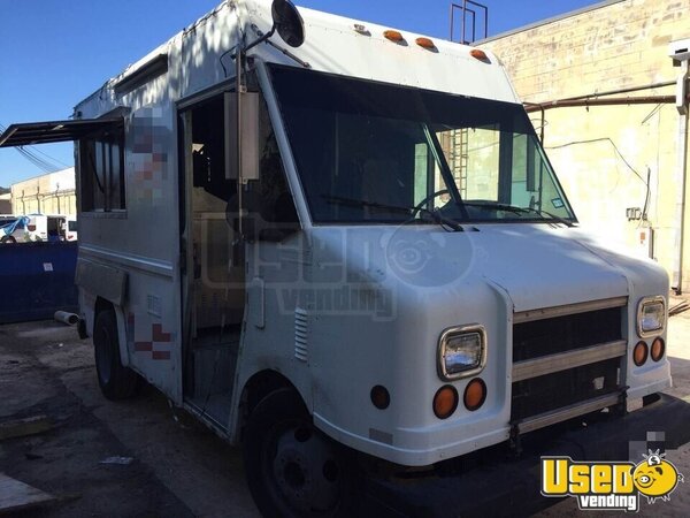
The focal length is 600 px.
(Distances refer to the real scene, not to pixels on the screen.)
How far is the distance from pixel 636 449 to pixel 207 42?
3.41 meters

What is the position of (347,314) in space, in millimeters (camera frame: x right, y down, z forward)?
(13, 250, 2670)

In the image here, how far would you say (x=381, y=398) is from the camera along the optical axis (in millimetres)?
2533

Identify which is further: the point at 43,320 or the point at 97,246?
the point at 43,320

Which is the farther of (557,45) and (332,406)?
(557,45)

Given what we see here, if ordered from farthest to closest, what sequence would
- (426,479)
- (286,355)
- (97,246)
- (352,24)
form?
(97,246), (352,24), (286,355), (426,479)

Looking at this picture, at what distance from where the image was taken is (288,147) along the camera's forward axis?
10.0 feet

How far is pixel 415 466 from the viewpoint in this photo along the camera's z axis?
2.48m

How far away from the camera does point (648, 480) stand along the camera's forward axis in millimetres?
3293

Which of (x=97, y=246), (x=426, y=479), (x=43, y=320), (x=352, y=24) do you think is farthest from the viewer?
(x=43, y=320)

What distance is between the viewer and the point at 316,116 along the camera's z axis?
3.23 m

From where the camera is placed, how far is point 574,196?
12547 millimetres

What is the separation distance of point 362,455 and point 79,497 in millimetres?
2212

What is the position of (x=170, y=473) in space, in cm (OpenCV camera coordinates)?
(-124, 152, 424)

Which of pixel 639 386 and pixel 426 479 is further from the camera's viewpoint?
pixel 639 386

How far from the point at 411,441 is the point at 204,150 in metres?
3.34

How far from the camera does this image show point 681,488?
394cm

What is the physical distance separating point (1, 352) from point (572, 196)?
35.4 feet

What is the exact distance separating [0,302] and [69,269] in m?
1.20

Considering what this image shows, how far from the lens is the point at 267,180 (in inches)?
125

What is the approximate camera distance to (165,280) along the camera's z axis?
438cm

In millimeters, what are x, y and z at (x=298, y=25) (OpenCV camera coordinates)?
(-239, -1196, 3064)

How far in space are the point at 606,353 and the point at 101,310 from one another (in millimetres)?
4729
